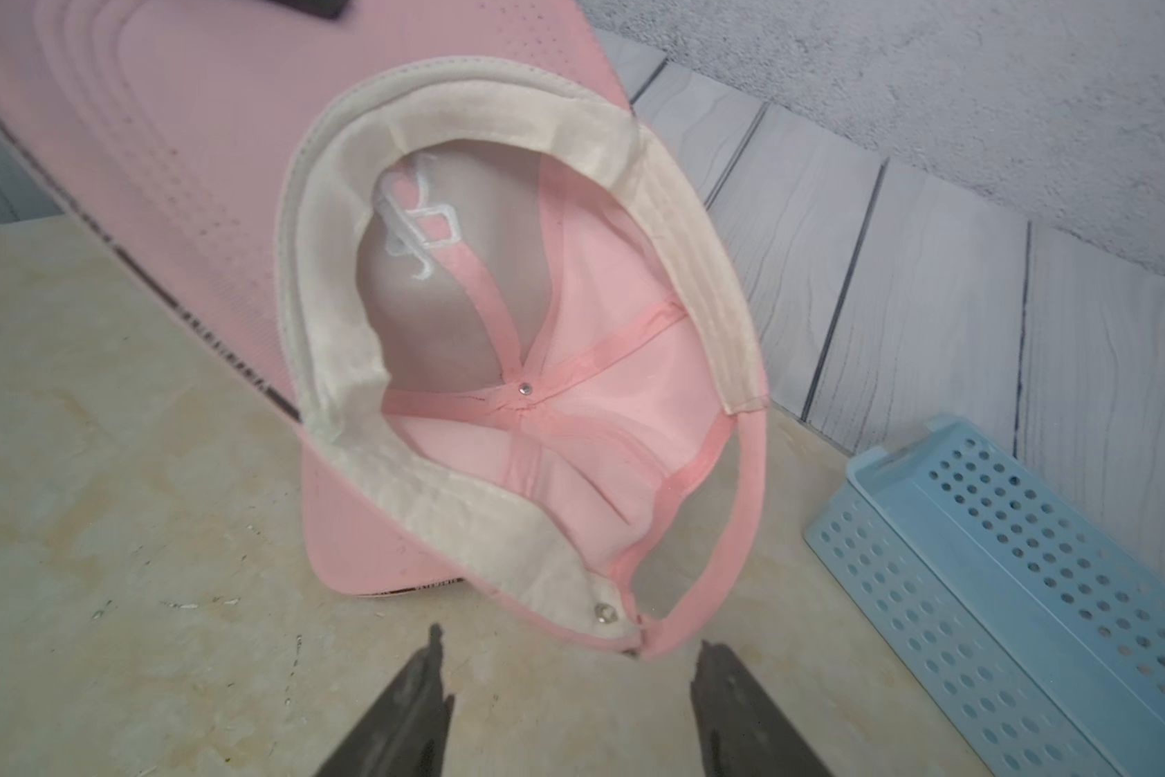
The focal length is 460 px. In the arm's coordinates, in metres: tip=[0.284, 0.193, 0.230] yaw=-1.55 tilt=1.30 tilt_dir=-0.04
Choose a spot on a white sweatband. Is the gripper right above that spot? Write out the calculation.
White sweatband: pixel (351, 349)
Where the gripper would land: below the picture
Error right in the picture ≈ -0.070 m
Error up in the picture ≈ 0.075 m
Picture right, in the arm's axes = (cos(yaw), sin(yaw)) = (cos(-1.55), sin(-1.55)) = (0.021, -1.000)
Picture up, in the arm's axes = (-sin(yaw), cos(yaw)) = (1.000, 0.021)
Move = error right × picture right + error up × picture up = -0.070 × (0.021, -1.000) + 0.075 × (1.000, 0.021) = (0.074, 0.072) m
Goal = tip + move = (0.284, 0.193) + (0.074, 0.072) = (0.358, 0.265) m
Distance to move = √(0.074² + 0.072²) = 0.103 m
Lined up (within 0.02 m)? 0.103 ≥ 0.02, so no
